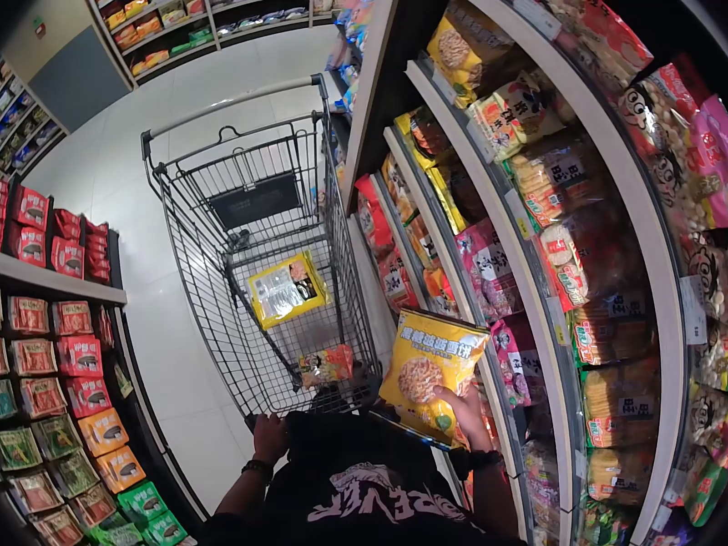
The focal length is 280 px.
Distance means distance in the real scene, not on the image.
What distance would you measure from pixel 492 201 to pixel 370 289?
3.275 ft

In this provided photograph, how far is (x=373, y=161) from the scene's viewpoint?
964 millimetres

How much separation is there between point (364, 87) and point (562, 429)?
37.02 inches

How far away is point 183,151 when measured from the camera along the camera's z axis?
1.366 metres

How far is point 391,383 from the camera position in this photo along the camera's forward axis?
524mm

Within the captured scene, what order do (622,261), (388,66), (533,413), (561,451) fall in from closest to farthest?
(622,261) → (561,451) → (388,66) → (533,413)

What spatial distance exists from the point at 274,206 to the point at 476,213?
1.949 ft

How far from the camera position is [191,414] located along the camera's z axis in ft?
6.215

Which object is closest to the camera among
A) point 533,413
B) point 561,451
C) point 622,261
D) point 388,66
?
point 622,261

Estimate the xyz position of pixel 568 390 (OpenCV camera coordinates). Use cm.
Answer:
(40.1, 23.1, 40.6)

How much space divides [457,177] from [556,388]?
586 mm

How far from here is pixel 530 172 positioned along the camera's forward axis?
1.333ft

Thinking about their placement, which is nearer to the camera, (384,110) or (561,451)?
(561,451)

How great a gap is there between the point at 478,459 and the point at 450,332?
0.249 meters

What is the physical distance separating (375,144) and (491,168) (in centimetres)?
49.9

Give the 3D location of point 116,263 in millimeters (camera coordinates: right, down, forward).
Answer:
(-1454, -55, 1166)

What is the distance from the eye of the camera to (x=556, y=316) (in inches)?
16.67

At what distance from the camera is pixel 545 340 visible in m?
0.426

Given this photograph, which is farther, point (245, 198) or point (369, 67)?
point (245, 198)

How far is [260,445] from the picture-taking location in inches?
20.84

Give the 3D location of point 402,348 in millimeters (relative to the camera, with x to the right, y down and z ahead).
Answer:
(76, 147, 529)

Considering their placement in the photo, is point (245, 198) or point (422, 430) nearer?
point (422, 430)

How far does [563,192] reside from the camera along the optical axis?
36.9 cm
